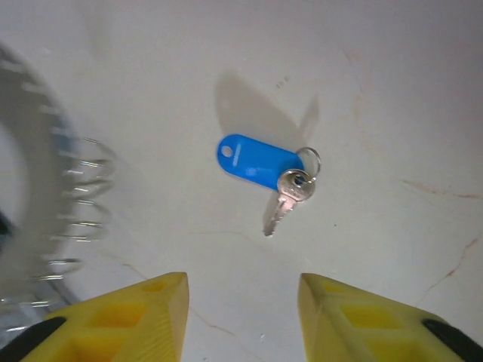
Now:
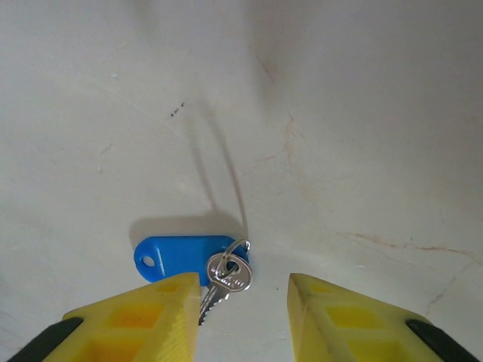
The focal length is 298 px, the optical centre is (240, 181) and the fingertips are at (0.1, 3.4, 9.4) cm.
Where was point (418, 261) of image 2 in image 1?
[455, 207]
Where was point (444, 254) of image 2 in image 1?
[477, 202]
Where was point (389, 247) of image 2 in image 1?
[431, 193]
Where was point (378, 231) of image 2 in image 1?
[422, 179]
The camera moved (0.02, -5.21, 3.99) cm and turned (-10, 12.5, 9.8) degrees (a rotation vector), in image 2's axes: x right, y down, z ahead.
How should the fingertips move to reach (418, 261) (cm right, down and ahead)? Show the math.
Same point in image 1: (455, 207)
Lens distortion: small
With the camera's turn undone = (455, 207) rotated by (10, -12.5, -9.8) degrees = (367, 127)
Disparity in y = 127 - 261 = -134 px
Pixels from centre = 127 - 181 = -54 px
Depth = (focal length · move down - pixels from centre · move ahead) / disparity = (298 · (-5.21) - (-54) · 3.99) / (-134) = (-1552.58 - (-215.46)) / (-134) = -1337.12 / (-134) = 10.0 cm
Right of the camera = (x - centre x) · depth / focal length = (418 - 240) · 10.0 / 298 = 6.0 cm
Down from the camera = (y - centre y) · depth / focal length = (261 - 181) · 10.0 / 298 = 2.7 cm
From the fingertips = (right, down, depth) - fingertips = (6.0, 2.7, 10.0) - (0.1, 3.4, 9.4) = (5.9, -0.7, 0.6) cm
Between the fingers? no
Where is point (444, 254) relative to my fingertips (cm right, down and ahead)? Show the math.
Same point in image 1: (477, 202)
Lens distortion: small
With the camera's turn undone = (477, 202) rotated by (10, -12.5, -9.8) degrees = (384, 120)
Disparity in y = 120 - 254 = -134 px
Pixels from centre = 120 - 181 = -61 px
Depth = (focal length · move down - pixels from centre · move ahead) / disparity = (298 · (-5.21) - (-61) · 3.99) / (-134) = (-1552.58 - (-243.39)) / (-134) = -1309.19 / (-134) = 9.8 cm
Right of the camera = (x - centre x) · depth / focal length = (444 - 240) · 9.8 / 298 = 6.7 cm
Down from the camera = (y - centre y) · depth / focal length = (254 - 181) · 9.8 / 298 = 2.4 cm
From the fingertips = (right, down, depth) - fingertips = (6.7, 2.4, 9.8) - (0.1, 3.4, 9.4) = (6.6, -1.0, 0.4) cm
Between the fingers? no
